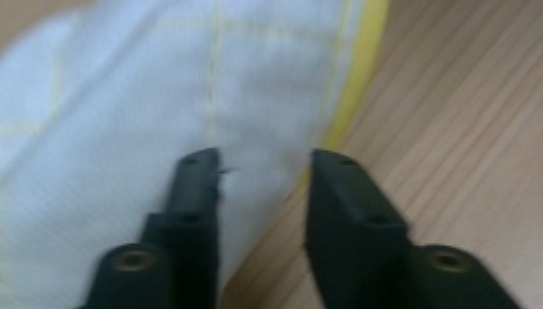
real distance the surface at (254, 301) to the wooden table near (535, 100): 11.1 cm
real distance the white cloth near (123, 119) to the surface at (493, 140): 11.6 cm
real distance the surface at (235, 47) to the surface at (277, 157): 2.6 cm
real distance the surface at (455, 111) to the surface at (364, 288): 10.1 cm
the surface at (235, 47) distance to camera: 10.2 cm
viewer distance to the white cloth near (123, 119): 10.0 cm
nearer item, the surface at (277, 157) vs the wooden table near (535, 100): the surface at (277, 157)
